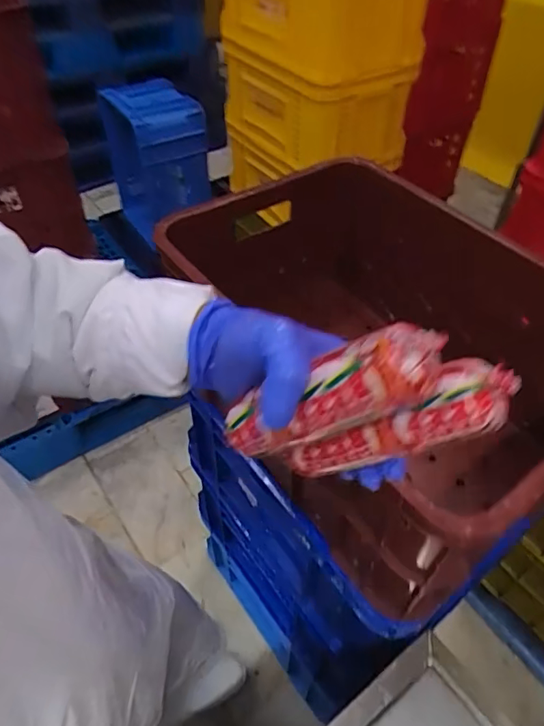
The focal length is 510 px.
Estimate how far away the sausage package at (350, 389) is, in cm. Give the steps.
Edge pixels: (226, 437), (446, 343)
Real span ~ 13.0 cm
Span in the image = sqrt((446 - 226)**2 + (437 - 343)**2) = 239 px
Depth = focal length * real span / span in the image = 510 * 13.0 / 239 = 27.7 cm
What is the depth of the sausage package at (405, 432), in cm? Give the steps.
Edge pixels: (284, 453), (521, 382)
Real span ~ 14.2 cm
Span in the image = sqrt((521 - 284)**2 + (453 - 382)**2) = 247 px
Depth = focal length * real span / span in the image = 510 * 14.2 / 247 = 29.3 cm
